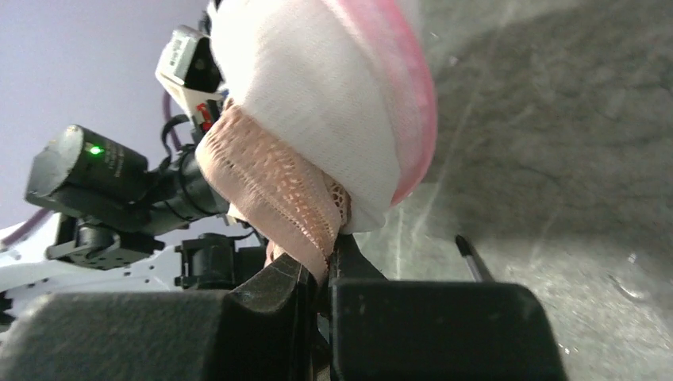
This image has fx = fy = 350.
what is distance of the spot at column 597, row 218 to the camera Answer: 13.8 centimetres.
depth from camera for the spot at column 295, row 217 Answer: 10.0 centimetres.
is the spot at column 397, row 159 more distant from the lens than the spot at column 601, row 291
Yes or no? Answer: No.
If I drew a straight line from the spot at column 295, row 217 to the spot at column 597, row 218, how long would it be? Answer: 12.2 centimetres.
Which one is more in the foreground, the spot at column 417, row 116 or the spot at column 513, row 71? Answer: The spot at column 417, row 116.
